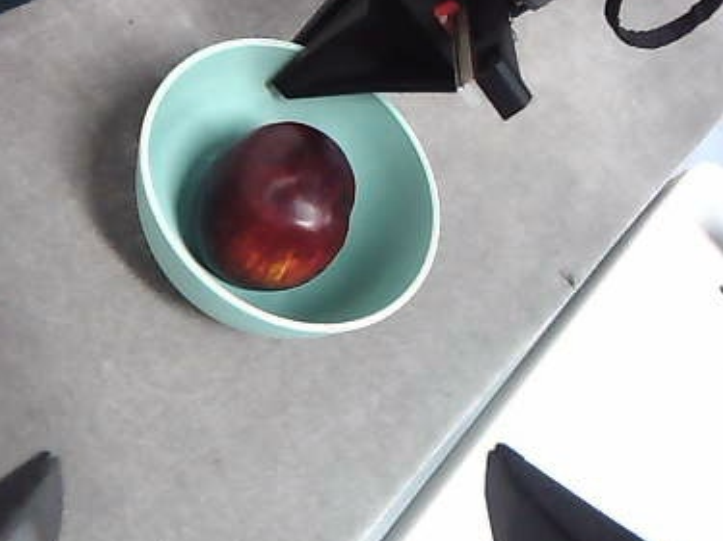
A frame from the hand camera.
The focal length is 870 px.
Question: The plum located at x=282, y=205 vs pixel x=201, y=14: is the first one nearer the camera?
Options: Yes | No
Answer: Yes

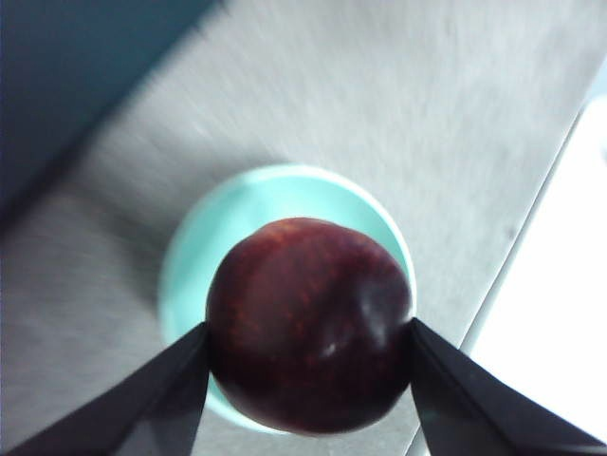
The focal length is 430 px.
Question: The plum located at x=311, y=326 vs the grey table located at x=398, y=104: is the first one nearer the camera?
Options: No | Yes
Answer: Yes

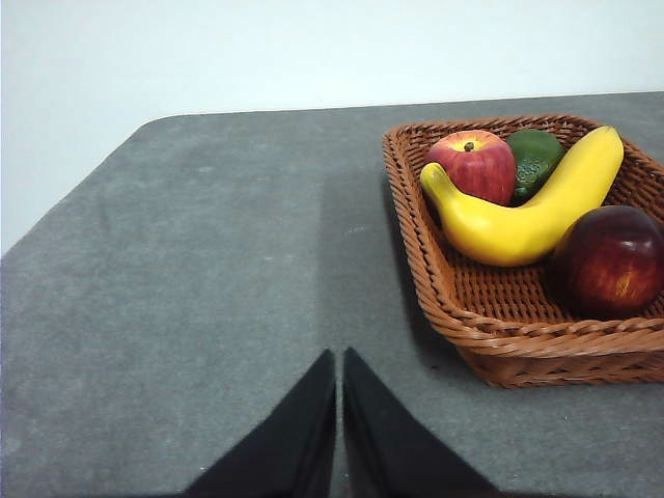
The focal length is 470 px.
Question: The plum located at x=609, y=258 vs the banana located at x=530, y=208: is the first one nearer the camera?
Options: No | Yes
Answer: Yes

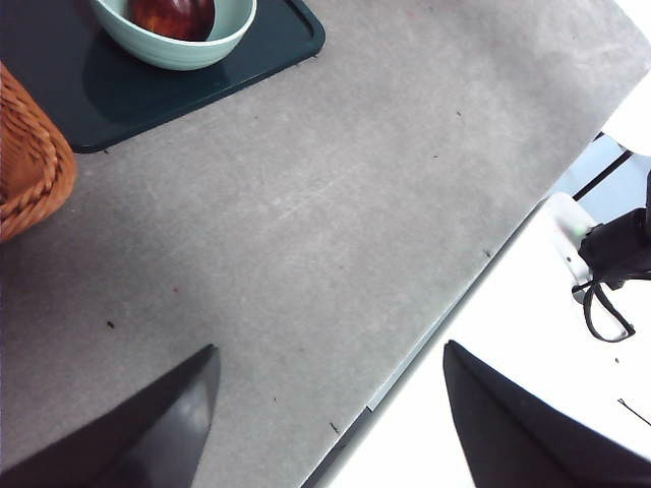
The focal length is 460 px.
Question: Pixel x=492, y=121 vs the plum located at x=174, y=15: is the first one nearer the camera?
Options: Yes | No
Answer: No

